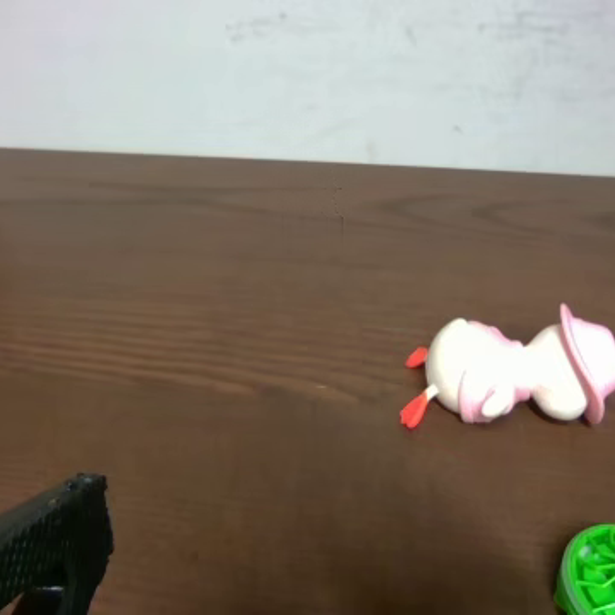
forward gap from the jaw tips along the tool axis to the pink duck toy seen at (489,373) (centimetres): 18.1
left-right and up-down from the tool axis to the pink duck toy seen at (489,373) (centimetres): 6.6 right, 9.0 down
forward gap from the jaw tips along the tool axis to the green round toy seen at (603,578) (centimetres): 7.9
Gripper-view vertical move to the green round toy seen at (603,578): down
